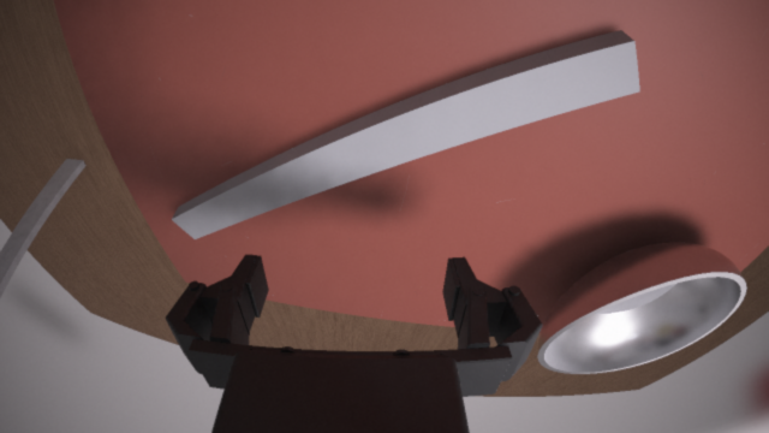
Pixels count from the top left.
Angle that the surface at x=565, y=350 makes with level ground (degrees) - 65°
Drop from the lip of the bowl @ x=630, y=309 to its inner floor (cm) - 4.5 centimetres
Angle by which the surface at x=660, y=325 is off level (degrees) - 51°
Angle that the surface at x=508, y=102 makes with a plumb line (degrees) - 90°
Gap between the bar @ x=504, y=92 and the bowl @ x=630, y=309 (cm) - 10.0 centimetres
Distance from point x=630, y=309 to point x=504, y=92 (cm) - 25.7 centimetres
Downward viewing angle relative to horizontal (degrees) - 41°
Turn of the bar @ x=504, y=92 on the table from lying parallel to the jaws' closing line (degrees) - 30°
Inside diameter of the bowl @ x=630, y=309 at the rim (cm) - 16.2 centimetres
